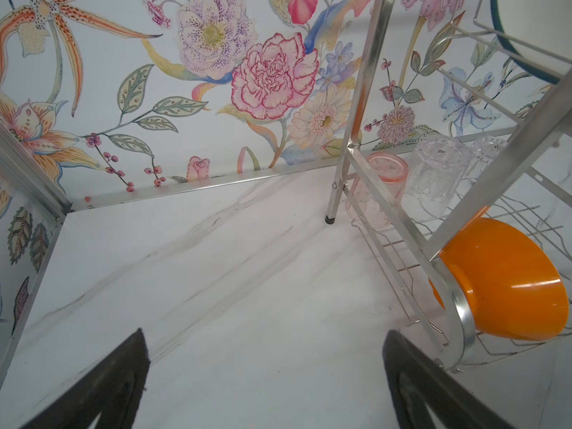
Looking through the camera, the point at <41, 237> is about 40.8 centimeters away.
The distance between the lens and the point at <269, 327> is 32.2 centimeters.
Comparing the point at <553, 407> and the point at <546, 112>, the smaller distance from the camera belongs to the point at <546, 112>.
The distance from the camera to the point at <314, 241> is 40.7 centimeters.
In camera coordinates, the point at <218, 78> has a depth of 38.6 centimeters.
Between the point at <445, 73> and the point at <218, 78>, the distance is 46.0 centimeters.
